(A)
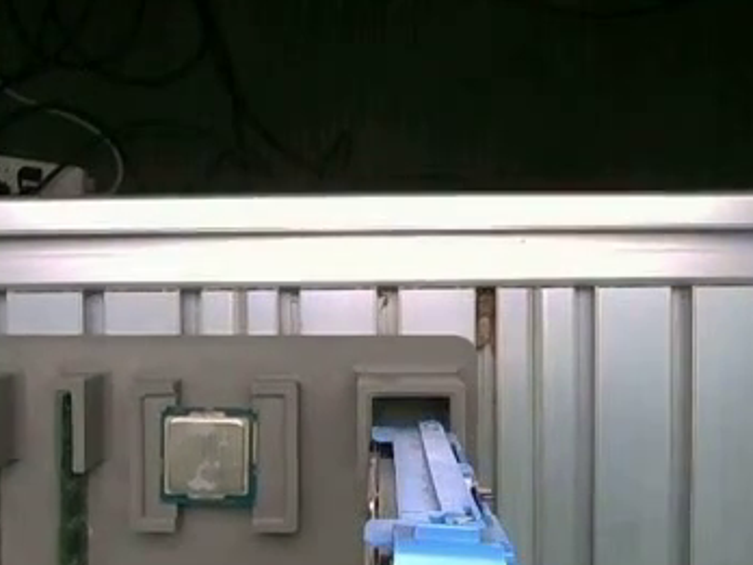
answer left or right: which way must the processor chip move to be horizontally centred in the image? right
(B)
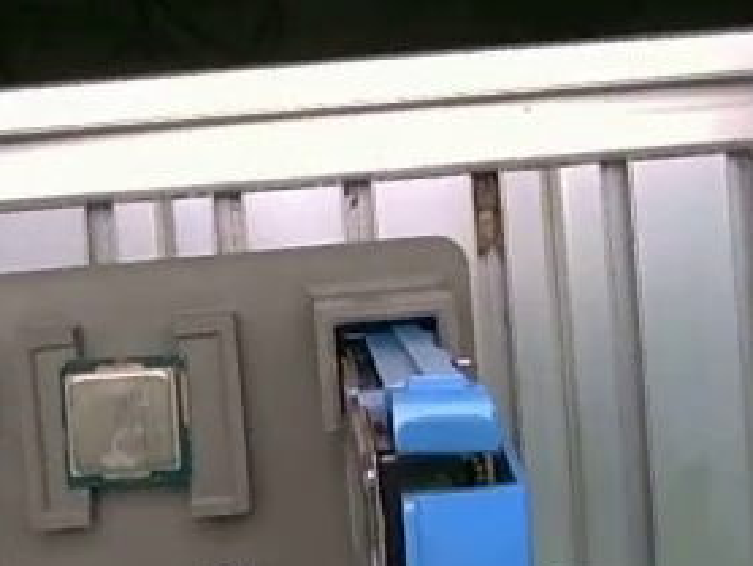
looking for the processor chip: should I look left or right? left
